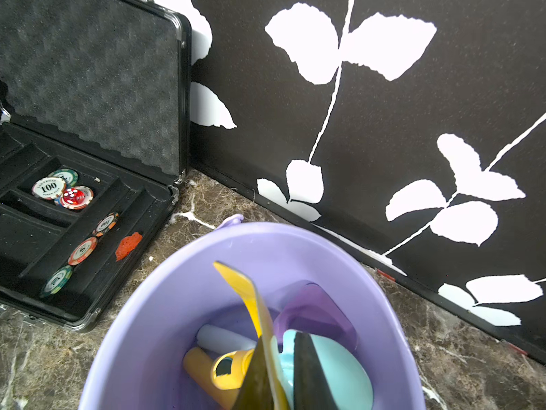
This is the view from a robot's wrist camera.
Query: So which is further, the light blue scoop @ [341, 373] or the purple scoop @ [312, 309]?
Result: purple scoop
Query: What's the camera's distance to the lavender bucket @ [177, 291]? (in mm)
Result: 181
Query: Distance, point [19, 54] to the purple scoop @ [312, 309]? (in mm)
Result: 482
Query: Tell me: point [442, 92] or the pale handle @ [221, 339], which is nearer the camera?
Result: point [442, 92]
